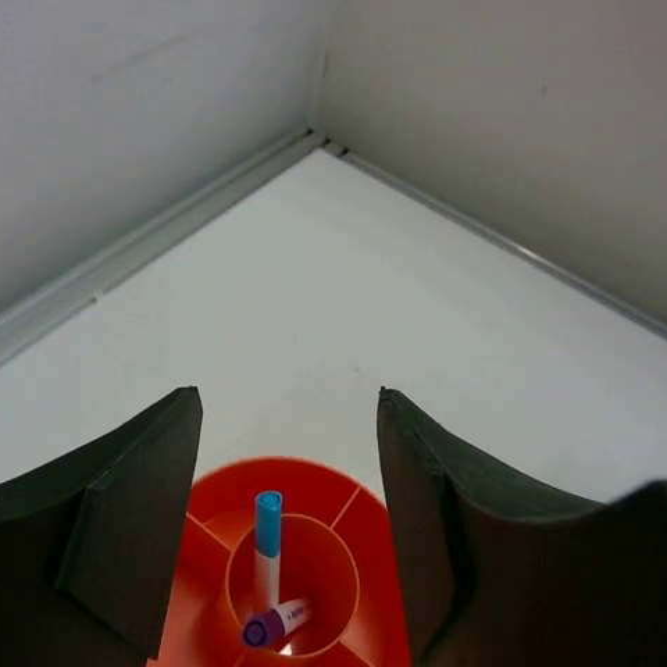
From the wrist camera's view, toward which side should the orange tub at <338, 559> be moved to get in line with the gripper?
Left.
With a reach of 9 cm from the fingertips, would the gripper be unable to touch the lilac marker at <267, 628> without moving the arm? Answer yes or no.
Yes.
